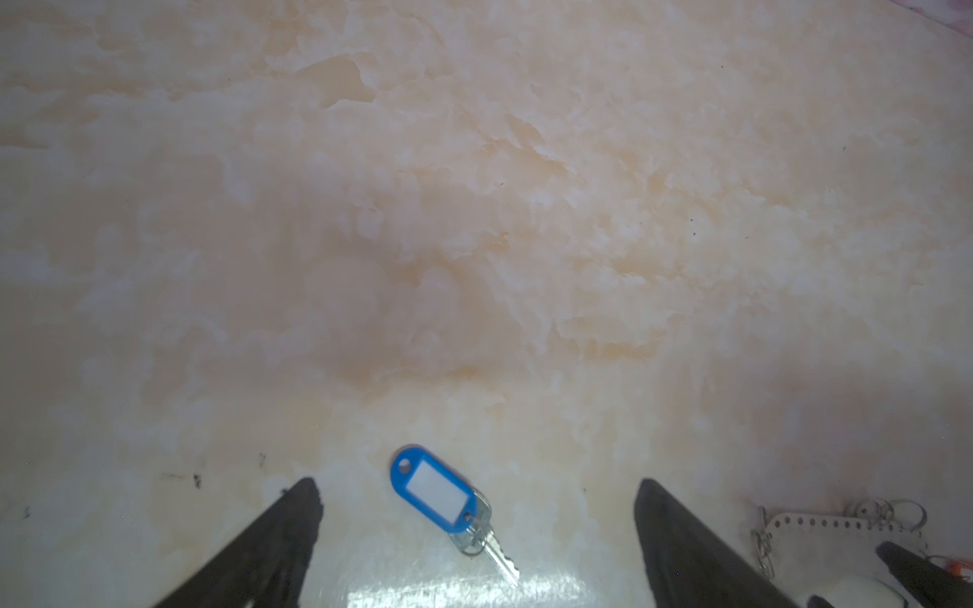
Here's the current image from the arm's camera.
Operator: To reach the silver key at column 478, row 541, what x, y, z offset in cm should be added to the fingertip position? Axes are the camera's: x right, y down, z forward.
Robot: (0.4, 6.3, 8.1)
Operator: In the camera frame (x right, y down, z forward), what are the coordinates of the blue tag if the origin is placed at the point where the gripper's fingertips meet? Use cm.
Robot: (-2.2, 3.3, 7.6)
